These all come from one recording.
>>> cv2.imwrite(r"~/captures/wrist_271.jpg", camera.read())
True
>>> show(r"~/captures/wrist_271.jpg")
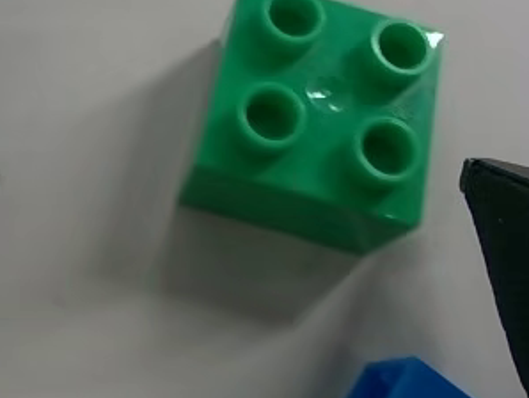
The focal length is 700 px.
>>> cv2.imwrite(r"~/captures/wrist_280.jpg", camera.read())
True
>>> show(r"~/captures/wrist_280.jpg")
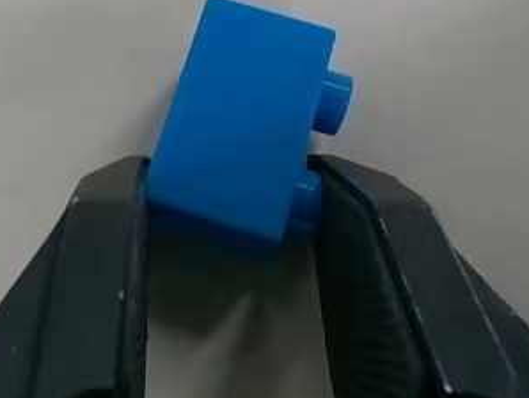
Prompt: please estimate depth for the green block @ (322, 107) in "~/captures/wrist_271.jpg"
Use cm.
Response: 10.3 centimeters

